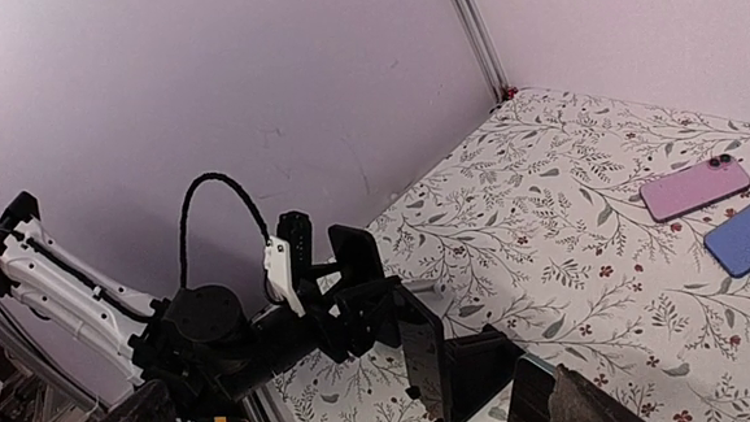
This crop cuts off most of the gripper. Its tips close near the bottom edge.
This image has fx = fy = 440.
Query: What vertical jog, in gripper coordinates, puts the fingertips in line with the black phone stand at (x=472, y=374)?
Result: down: 269 mm
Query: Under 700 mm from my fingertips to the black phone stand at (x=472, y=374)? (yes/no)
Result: yes
